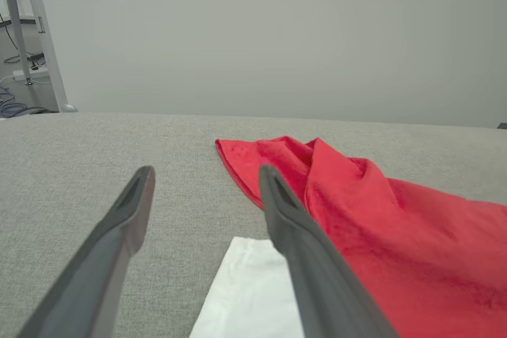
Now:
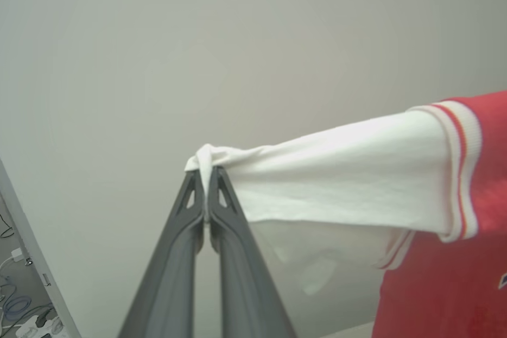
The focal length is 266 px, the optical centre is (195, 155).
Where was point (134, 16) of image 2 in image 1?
out of view
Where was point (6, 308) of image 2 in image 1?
[3, 108]
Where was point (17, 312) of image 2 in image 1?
[11, 112]
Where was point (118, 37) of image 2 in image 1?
out of view
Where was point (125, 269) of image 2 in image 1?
[119, 29]
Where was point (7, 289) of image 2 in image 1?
[5, 97]
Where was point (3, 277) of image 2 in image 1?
[3, 88]
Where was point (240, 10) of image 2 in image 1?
out of view
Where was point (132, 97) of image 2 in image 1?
out of view
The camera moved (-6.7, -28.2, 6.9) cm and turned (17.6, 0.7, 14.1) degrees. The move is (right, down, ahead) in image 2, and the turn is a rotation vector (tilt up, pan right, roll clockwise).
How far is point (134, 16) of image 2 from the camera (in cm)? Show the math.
In image 1: out of view, so can't triangulate
Depth by eye ≈ 40.1 cm
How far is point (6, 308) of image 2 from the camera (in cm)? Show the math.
In image 1: (3, 108)
Lens distortion: too large to triangulate
Depth by eye ≈ 107.0 cm
